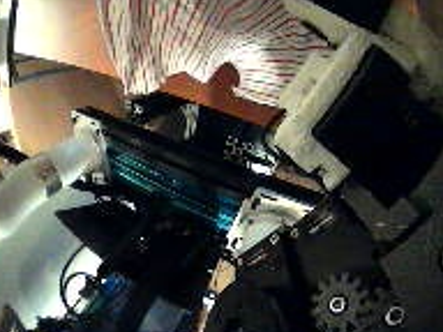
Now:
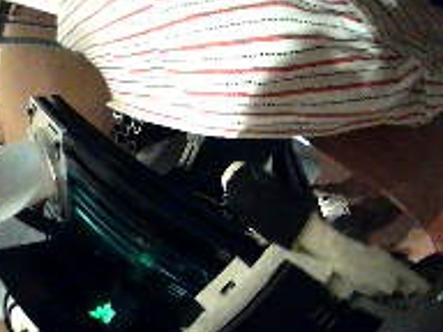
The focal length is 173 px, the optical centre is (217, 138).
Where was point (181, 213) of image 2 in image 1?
[166, 146]
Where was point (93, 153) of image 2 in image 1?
[119, 128]
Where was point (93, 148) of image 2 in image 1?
[119, 126]
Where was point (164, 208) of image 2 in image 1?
[158, 145]
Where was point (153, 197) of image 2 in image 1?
[152, 141]
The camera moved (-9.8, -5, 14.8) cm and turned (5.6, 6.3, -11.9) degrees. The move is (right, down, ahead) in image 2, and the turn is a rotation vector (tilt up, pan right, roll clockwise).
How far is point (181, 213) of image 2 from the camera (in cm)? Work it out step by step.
Match in image 1: (166, 146)
Lens distortion: small
With the camera's turn undone = (166, 146) rotated by (-5.6, -6.3, 11.9) degrees = (142, 150)
Shift in y = 150 − 213 = -63 px
Pixels from centre = 150 − 138 = 12 px
Depth = (focal length × move down − pixels from centre × move ahead) ÷ shift = (173 × (-5) − 12 × 14.8) ÷ (-63) = (-865 − 177.6) ÷ (-63) = -1042.6 ÷ (-63) = 16.5 cm
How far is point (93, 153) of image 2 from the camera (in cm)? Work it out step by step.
Match in image 1: (119, 128)
Lens distortion: too large to triangulate
Depth by eye ≈ 16.8 cm
